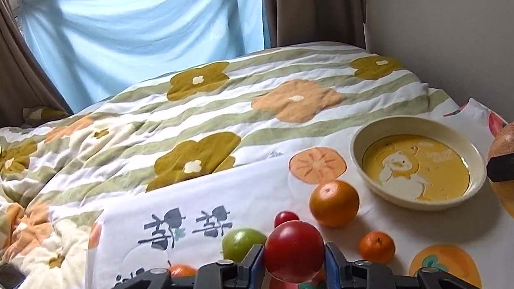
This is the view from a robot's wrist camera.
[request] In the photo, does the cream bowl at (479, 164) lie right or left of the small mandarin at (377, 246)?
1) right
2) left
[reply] 1
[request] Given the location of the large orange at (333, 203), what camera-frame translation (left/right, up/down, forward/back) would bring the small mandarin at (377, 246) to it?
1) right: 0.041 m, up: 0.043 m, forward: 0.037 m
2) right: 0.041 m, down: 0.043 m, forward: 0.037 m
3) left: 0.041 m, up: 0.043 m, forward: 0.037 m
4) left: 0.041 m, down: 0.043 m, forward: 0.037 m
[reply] 3
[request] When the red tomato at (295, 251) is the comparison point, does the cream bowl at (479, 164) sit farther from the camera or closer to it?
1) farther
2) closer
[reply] 1
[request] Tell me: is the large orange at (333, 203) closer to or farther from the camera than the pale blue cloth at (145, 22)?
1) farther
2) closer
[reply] 2
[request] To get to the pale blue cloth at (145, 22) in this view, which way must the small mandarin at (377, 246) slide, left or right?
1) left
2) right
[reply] 1
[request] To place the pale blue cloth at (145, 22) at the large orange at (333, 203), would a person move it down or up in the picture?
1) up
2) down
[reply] 2
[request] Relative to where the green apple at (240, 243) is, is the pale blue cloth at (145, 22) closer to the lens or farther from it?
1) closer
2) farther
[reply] 2
